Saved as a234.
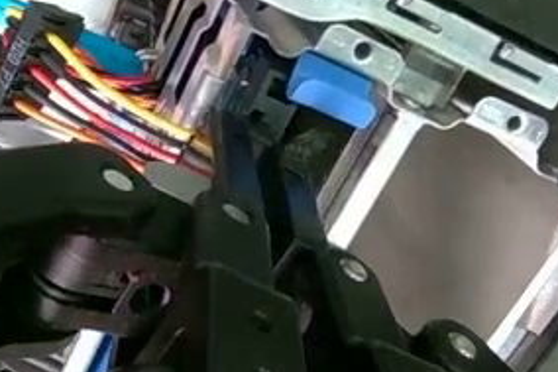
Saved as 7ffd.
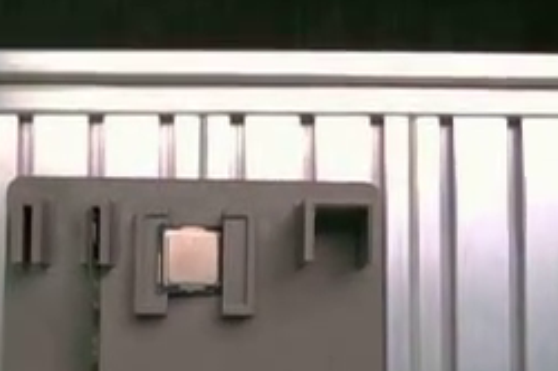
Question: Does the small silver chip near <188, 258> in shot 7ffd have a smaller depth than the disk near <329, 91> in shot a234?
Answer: No.

